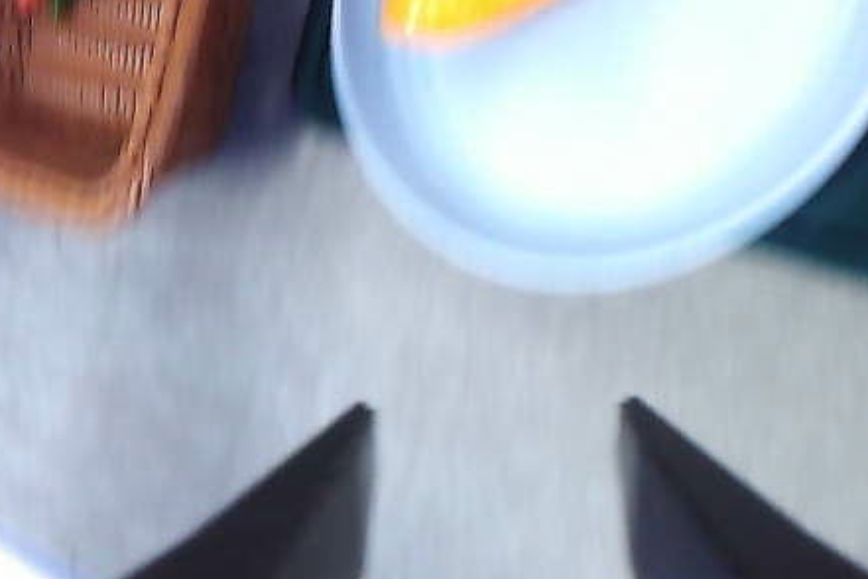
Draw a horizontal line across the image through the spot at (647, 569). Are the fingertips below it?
No.
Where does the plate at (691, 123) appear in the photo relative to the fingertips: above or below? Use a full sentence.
The plate at (691, 123) appears above the fingertips in the photo.
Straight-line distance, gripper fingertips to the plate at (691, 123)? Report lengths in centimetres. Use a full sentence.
The plate at (691, 123) sits 18.9 centimetres from the gripper's fingertips.
